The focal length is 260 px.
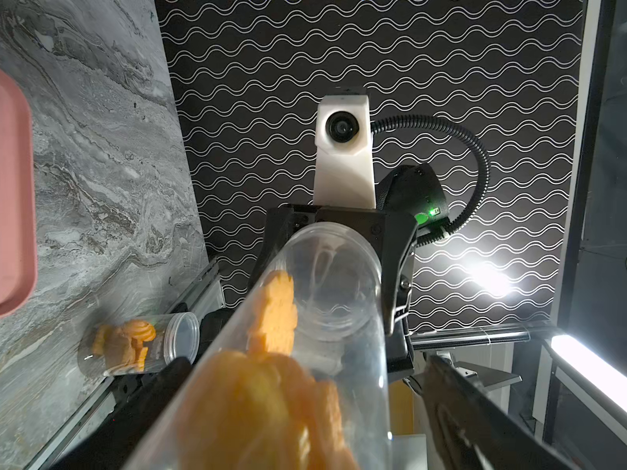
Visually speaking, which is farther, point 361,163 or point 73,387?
point 73,387

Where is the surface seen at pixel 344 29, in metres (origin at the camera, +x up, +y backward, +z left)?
(0.440, -0.581, -0.070)

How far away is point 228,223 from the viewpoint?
0.70 meters

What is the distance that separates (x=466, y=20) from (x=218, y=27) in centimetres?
55.8

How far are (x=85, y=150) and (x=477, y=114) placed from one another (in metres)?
0.76

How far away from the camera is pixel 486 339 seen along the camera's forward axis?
0.75 m

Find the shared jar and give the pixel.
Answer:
[329, 284]

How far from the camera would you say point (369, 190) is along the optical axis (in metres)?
0.20

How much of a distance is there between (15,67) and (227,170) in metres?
0.41

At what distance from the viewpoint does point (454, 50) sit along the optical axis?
1.919ft

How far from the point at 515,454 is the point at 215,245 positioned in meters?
0.73

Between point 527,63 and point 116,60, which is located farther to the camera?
point 527,63

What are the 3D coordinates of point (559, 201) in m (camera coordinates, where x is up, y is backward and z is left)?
(0.080, -0.658, -0.609)

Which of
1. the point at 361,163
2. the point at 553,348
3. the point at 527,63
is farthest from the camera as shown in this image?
the point at 553,348

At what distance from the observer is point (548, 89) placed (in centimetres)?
59.7

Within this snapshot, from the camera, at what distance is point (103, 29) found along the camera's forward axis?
15.03 inches

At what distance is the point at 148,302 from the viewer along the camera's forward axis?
0.45m

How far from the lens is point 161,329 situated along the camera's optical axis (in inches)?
13.08
